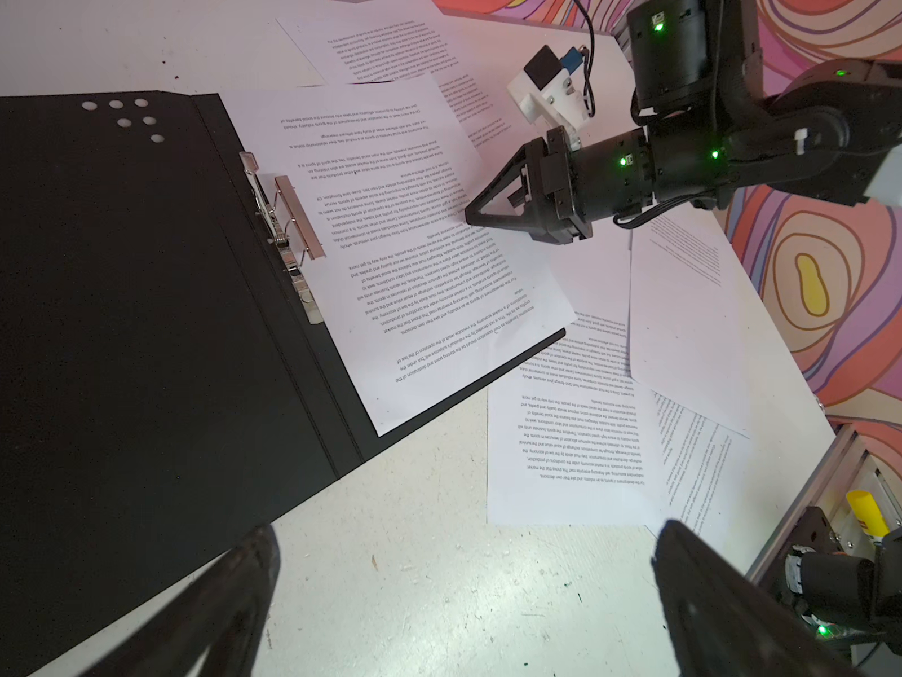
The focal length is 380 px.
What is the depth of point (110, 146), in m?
0.264
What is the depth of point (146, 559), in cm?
20.8
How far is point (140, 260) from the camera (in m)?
0.251
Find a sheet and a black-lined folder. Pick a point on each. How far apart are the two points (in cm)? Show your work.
Sheet: pixel (436, 294), depth ≈ 34.3 cm
Black-lined folder: pixel (142, 407), depth ≈ 22.7 cm
Gap in the image plane ≈ 18.4 cm
Depth gap = 34.3 - 22.7 = 11.6 cm
Straight-line distance = √(gap in the image plane² + depth gap²) = √(18.4² + 11.6²) = 21.8 cm
